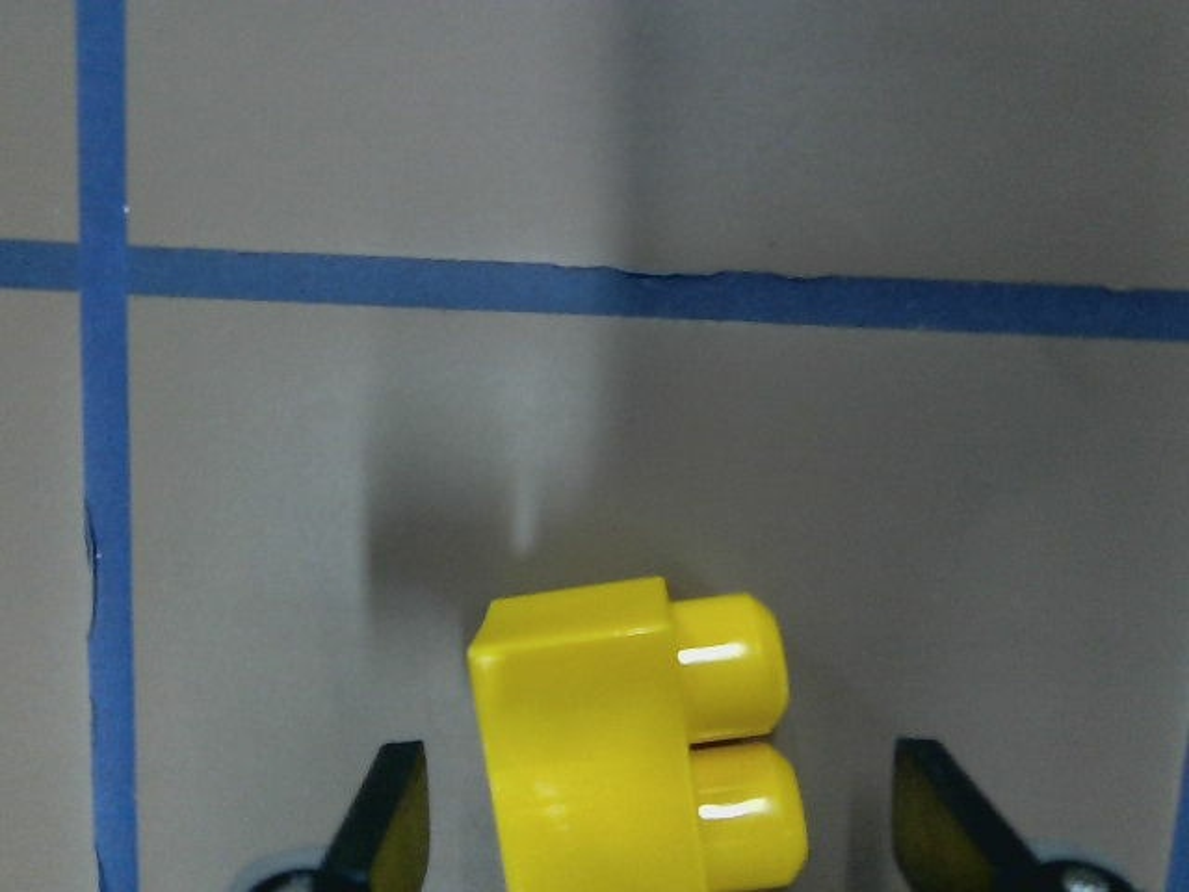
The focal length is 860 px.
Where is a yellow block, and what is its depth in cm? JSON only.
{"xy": [601, 682], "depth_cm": 15.5}
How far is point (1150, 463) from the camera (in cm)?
17.5
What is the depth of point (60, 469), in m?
0.183
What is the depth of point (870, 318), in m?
0.173
